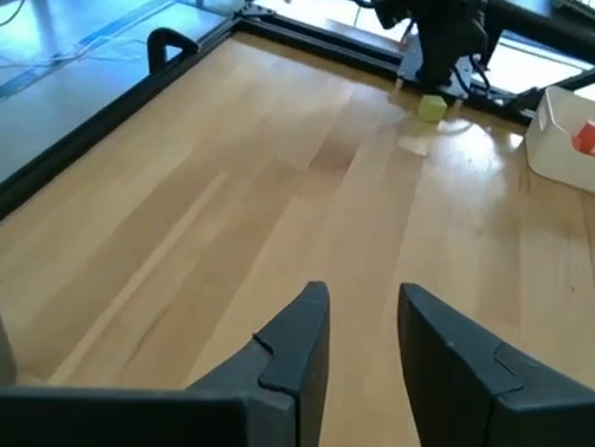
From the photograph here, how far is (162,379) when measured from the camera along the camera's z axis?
36.8 cm

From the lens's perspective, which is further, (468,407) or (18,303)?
(18,303)

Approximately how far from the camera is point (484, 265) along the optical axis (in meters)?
0.509

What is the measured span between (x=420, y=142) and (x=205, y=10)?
253.9 cm

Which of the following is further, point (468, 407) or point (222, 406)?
point (468, 407)

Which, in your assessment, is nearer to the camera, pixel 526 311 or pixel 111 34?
pixel 526 311

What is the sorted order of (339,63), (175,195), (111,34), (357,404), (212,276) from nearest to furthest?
(357,404), (212,276), (175,195), (339,63), (111,34)

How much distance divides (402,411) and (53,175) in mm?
433

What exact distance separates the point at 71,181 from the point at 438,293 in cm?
41.7

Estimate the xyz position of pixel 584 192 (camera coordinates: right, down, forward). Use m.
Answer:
(0.430, -0.047, 0.646)

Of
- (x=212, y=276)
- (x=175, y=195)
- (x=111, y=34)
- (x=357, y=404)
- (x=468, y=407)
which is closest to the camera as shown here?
(x=468, y=407)

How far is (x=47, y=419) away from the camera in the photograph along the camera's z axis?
3.7 cm

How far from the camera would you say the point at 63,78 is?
2068 mm

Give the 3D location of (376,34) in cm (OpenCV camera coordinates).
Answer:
(15.2, -36.1, 85.2)

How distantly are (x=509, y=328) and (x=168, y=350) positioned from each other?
0.336 m

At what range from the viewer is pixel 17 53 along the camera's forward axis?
7.042 feet

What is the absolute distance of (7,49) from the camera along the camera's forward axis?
7.088 feet

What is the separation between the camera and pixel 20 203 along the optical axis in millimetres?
469

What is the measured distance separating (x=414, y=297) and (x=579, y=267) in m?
0.545

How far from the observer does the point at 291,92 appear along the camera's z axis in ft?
2.310

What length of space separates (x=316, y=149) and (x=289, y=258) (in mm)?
198

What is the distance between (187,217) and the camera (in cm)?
49.3

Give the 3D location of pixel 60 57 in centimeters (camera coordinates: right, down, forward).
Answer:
(-111.7, -78.3, 217.8)
